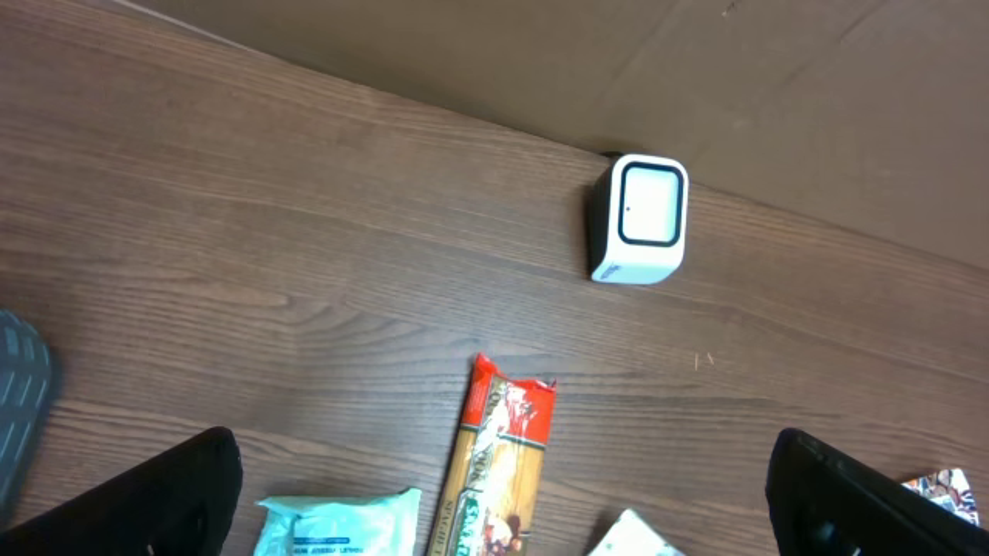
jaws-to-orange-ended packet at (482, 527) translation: Left by 1 cm, down by 31 cm and forward by 22 cm.
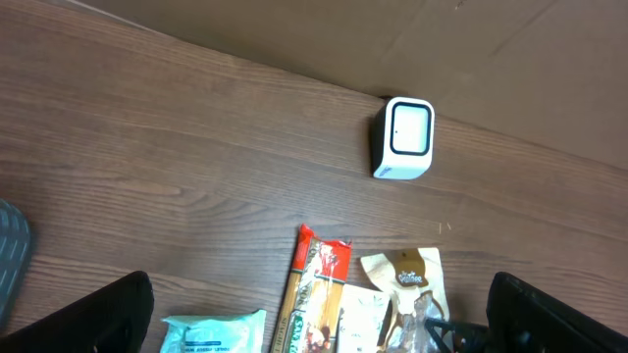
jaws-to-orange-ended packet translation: Left by 1 cm, down by 29 cm and forward by 25 cm.
